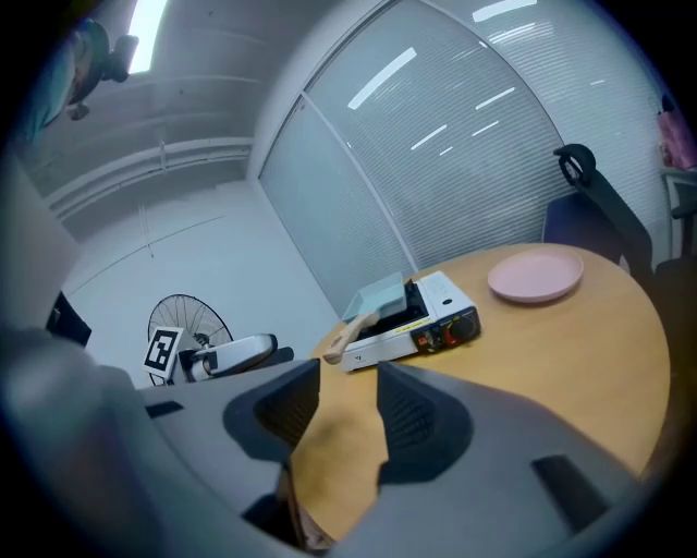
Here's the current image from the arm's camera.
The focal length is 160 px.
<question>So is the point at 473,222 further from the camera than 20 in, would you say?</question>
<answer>Yes</answer>
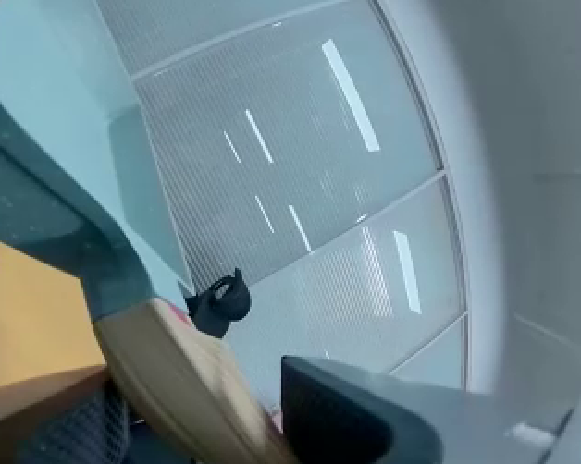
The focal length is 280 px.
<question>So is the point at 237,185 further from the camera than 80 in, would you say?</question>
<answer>No</answer>
